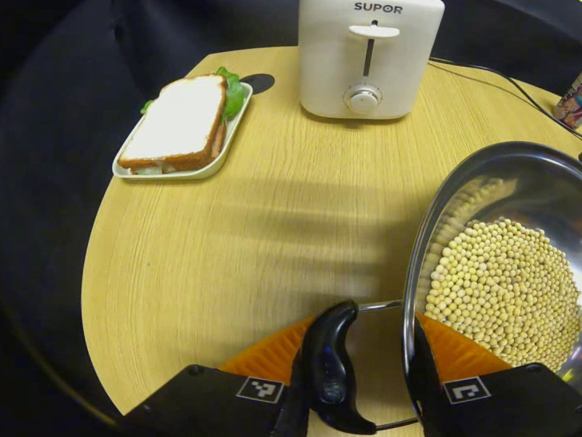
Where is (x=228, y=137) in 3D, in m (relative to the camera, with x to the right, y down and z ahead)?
(-0.059, -0.078, 0.212)

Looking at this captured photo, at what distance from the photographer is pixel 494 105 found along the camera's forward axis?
0.229 metres

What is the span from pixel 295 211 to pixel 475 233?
13.7 cm

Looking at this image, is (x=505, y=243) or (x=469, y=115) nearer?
(x=505, y=243)

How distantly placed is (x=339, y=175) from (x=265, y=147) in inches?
2.96

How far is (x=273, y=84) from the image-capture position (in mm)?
272

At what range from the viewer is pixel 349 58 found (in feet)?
0.523

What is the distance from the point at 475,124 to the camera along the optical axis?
21.4 centimetres

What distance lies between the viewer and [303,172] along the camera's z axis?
0.678 feet

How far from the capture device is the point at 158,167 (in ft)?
0.674

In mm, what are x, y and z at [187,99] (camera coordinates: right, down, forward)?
(-115, -129, 221)

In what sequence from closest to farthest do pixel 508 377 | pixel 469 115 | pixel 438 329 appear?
pixel 508 377 → pixel 438 329 → pixel 469 115

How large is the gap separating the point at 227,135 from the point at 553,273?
1.071 ft

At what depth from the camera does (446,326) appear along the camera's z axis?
0.327 feet

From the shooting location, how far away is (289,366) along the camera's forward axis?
0.089 meters

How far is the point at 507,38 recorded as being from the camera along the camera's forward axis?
0.210 m

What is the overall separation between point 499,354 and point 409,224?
132mm

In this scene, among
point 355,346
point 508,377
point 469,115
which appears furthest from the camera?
point 469,115

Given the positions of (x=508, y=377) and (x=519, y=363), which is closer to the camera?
(x=508, y=377)

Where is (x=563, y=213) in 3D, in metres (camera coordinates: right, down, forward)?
(0.224, -0.003, 0.123)

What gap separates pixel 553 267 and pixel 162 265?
0.324 metres

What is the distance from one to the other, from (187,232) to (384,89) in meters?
0.209

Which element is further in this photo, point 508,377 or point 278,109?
point 278,109
